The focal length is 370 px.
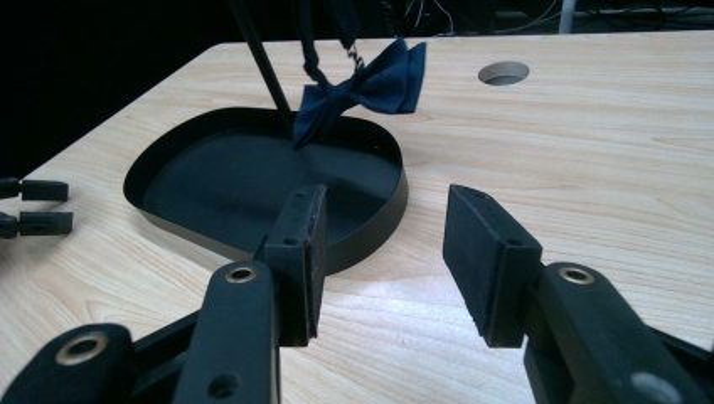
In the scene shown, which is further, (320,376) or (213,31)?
(213,31)

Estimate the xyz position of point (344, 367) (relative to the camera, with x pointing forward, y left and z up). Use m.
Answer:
(0.207, 0.007, -0.094)

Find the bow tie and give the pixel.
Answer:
[362,90]

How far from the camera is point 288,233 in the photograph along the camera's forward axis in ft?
0.256

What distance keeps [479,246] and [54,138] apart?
1246mm

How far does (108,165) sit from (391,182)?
1.249 ft

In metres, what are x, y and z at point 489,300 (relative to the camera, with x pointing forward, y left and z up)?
(0.078, -0.028, -0.021)

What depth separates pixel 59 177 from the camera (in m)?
0.472

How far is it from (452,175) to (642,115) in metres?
0.156

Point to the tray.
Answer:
[202, 228]

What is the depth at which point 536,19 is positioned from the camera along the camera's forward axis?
1.715 m

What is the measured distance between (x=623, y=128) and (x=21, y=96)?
48.60 inches

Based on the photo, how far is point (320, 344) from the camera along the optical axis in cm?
22.1

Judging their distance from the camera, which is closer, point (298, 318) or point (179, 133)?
point (298, 318)

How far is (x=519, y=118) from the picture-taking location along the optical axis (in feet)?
1.051

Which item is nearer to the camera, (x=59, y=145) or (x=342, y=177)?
(x=342, y=177)

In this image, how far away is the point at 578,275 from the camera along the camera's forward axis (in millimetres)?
68

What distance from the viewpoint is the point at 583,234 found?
0.745 ft

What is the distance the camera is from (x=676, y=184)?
236 mm
